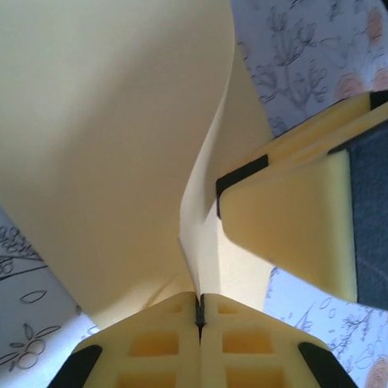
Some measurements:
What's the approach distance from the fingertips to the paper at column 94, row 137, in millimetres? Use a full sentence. In the pointing direction, the distance still to close between the jaws and the paper at column 94, row 137 is 25 millimetres.
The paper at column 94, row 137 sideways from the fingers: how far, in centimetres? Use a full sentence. Compared with the fingertips, the paper at column 94, row 137 sits off to the side by 3.2 centimetres left.
